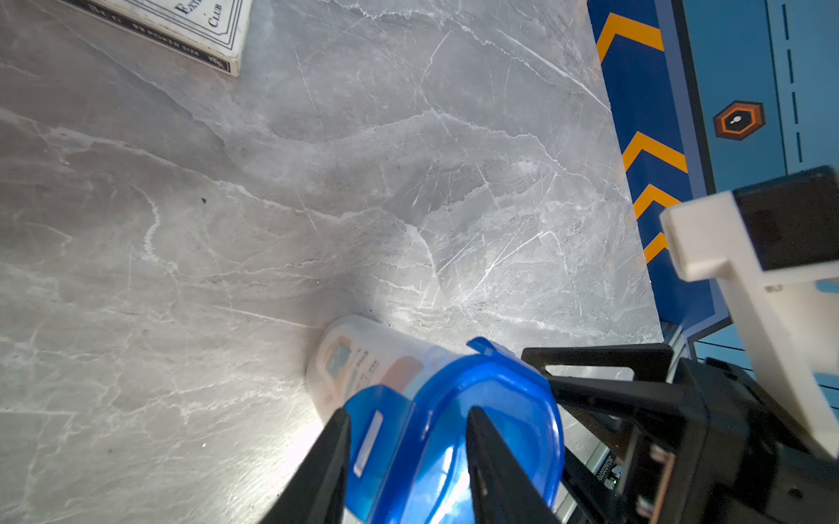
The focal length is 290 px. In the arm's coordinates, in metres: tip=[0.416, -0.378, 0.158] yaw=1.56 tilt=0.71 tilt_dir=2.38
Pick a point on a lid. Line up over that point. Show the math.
Lid: pixel (499, 398)
Spot straight below the gripper: (410, 423)
Offset right in the image ~ 0.033 m
Offset up in the image ~ 0.003 m
Image right, in the arm's axes = (cos(yaw), sin(yaw)) = (cos(1.56), sin(1.56)) = (0.011, 1.000)
Image up, in the arm's axes = (-sin(yaw), cos(yaw)) = (-1.000, 0.011)
Move = offset right * image right + offset up * image up = 0.033 * (0.011, 1.000) + 0.003 * (-1.000, 0.011) = (-0.003, 0.033) m
Goal = tip + move = (0.416, -0.378) + (-0.003, 0.033) = (0.413, -0.345) m
Distance to move = sqrt((-0.003)**2 + 0.033**2) = 0.033 m
Lined up before the move (within 0.02 m)? 0.033 >= 0.02, so no
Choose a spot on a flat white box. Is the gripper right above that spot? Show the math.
Flat white box: pixel (182, 27)
Spot straight below the gripper: (410, 423)
Offset right in the image ~ -0.077 m
Offset up in the image ~ 0.173 m
Image right, in the arm's axes = (cos(yaw), sin(yaw)) = (cos(1.56), sin(1.56)) = (0.011, 1.000)
Image up, in the arm's axes = (-sin(yaw), cos(yaw)) = (-1.000, 0.011)
Move = offset right * image right + offset up * image up = -0.077 * (0.011, 1.000) + 0.173 * (-1.000, 0.011) = (-0.174, -0.075) m
Goal = tip + move = (0.416, -0.378) + (-0.174, -0.075) = (0.242, -0.453) m
Distance to move = sqrt((-0.174)**2 + (-0.075)**2) = 0.189 m
Lined up (within 0.02 m)? 0.189 >= 0.02, so no
